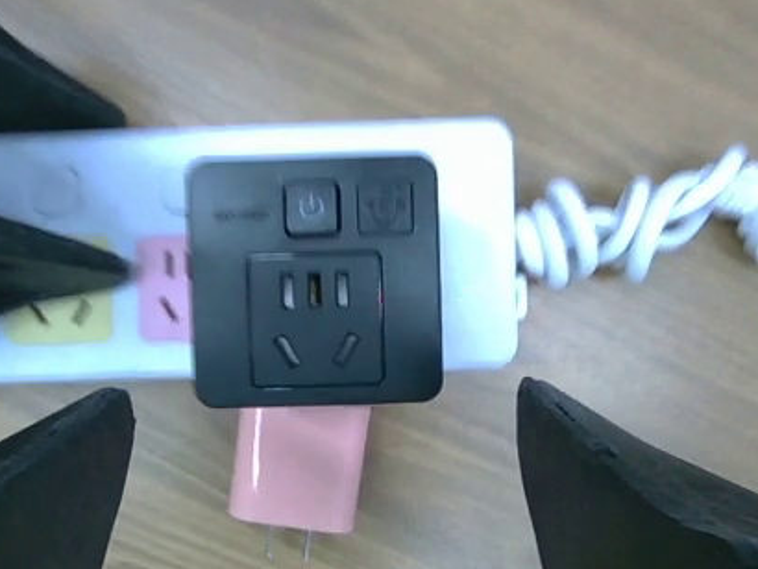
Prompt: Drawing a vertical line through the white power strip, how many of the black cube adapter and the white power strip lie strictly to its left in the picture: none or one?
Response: None

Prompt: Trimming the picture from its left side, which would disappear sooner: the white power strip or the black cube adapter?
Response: The white power strip

